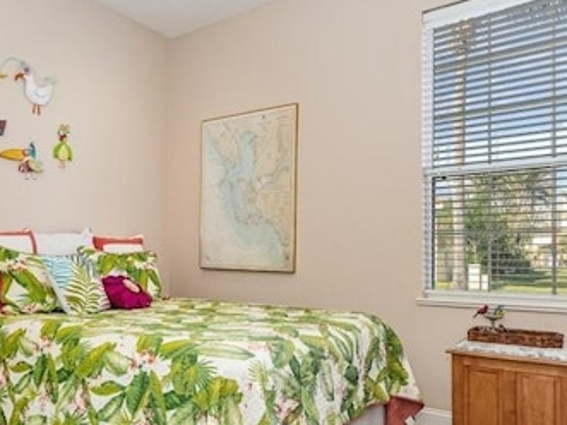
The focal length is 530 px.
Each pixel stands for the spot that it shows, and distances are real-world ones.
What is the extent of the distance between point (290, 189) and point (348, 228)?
52 cm

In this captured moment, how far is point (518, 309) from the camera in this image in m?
3.16

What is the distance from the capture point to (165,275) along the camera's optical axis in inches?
175

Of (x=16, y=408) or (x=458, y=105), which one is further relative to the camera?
(x=458, y=105)

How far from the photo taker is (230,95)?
13.8ft

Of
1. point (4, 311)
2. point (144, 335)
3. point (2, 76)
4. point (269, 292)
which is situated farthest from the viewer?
point (269, 292)

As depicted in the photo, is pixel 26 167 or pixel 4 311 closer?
pixel 4 311

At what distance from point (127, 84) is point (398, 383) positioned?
9.73 feet

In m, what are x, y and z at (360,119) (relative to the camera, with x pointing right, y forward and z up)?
(0.48, 3.66, 0.60)

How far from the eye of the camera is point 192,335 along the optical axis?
206 centimetres

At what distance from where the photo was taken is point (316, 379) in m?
2.10

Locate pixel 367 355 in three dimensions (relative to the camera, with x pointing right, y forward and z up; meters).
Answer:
(0.39, 2.59, -0.69)

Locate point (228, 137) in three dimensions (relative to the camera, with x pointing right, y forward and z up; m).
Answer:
(-0.45, 4.17, 0.58)

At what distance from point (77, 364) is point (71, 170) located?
1.98 meters

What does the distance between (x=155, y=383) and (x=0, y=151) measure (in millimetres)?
2128

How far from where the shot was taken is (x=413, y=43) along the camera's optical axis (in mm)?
3538

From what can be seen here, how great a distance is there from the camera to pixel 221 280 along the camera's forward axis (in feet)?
13.6

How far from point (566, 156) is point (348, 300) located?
1.45 m

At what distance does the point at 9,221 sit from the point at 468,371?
2768 millimetres

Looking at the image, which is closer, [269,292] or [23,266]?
[23,266]

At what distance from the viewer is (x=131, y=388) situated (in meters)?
1.83

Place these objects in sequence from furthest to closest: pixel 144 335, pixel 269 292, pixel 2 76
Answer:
pixel 269 292
pixel 2 76
pixel 144 335

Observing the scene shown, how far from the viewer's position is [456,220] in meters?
3.43
